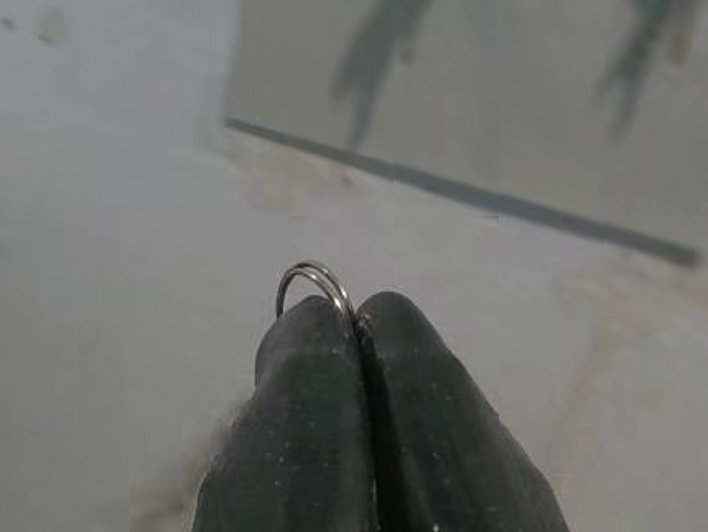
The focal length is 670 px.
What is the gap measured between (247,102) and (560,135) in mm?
192

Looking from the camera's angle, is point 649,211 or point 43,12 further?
point 43,12

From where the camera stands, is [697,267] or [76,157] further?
[76,157]

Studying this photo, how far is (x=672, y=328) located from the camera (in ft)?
1.31

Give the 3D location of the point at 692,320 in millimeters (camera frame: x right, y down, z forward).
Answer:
(188, 31, 395)

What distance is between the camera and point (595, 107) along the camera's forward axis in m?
0.37

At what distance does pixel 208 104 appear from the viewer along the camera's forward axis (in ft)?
1.45

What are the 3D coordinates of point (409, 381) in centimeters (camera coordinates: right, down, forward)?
(0.6, 1.2, 7.2)

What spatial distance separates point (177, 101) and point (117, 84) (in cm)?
5.0

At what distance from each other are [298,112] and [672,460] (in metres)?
0.31

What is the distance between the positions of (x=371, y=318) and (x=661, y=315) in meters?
0.35

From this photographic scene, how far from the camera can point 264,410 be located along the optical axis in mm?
68

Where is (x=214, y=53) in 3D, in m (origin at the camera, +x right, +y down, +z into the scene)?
(-0.092, -0.138, 0.431)

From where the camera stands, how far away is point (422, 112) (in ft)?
1.31

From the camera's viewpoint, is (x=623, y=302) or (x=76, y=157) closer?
(x=623, y=302)

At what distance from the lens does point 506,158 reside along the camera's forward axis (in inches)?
15.53

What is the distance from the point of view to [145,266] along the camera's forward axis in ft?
1.64

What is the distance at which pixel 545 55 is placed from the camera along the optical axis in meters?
0.37

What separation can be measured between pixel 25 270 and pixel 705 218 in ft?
1.61

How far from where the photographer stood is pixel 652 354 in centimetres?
40.7

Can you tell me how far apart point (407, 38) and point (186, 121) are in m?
0.16
